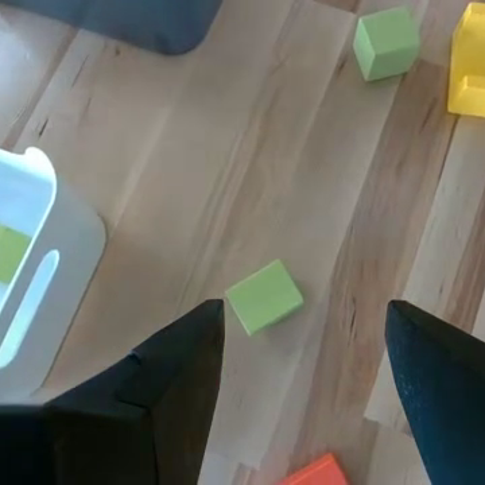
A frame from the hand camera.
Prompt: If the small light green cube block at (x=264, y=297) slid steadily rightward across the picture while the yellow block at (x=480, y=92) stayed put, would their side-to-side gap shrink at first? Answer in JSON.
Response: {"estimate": "yes"}

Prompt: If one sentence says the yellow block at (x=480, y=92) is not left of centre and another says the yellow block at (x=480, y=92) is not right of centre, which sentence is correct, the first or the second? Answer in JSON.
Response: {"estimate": "the first"}

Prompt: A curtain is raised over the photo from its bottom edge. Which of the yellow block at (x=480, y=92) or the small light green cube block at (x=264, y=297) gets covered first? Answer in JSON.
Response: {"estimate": "the small light green cube block"}

